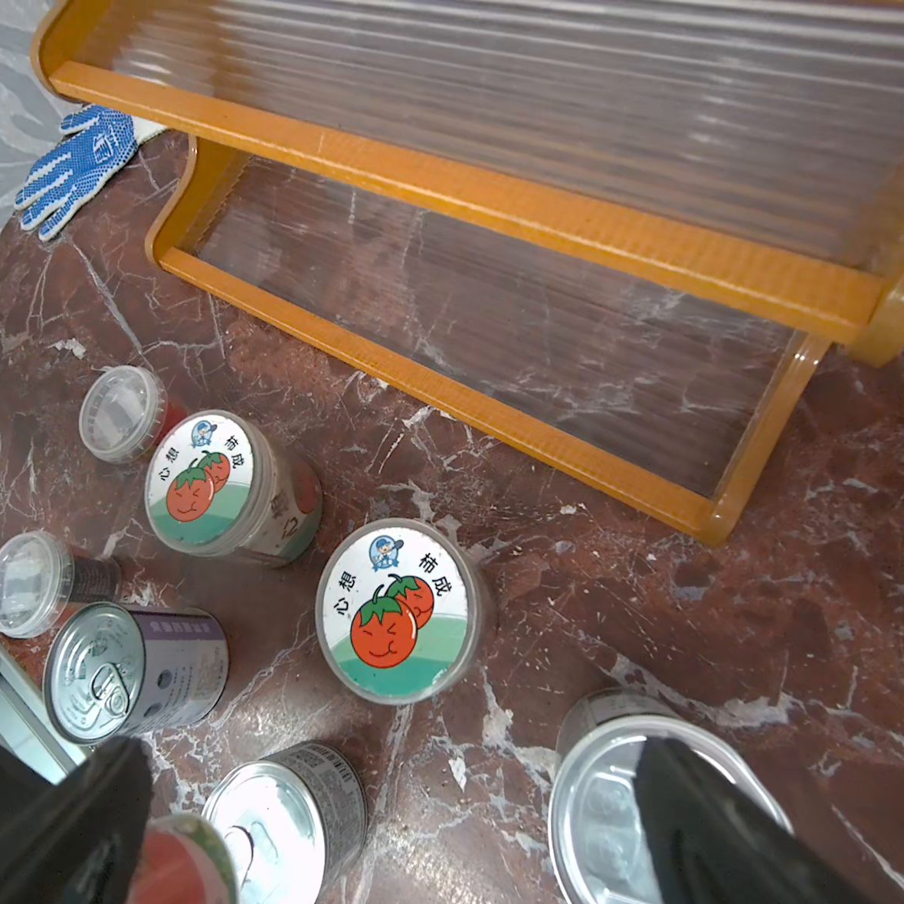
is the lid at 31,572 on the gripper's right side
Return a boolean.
false
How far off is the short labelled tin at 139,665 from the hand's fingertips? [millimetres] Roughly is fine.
257
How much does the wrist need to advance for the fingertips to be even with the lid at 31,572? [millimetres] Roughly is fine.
235
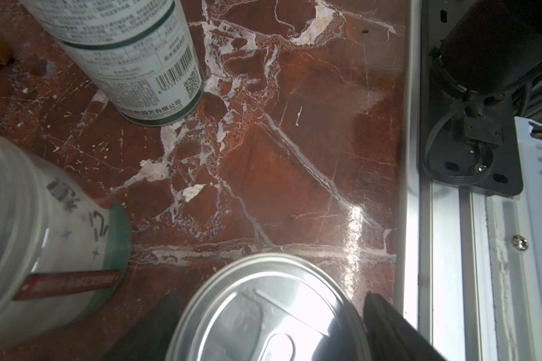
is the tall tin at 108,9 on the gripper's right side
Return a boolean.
false
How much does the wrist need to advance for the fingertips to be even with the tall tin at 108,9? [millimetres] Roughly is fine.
63
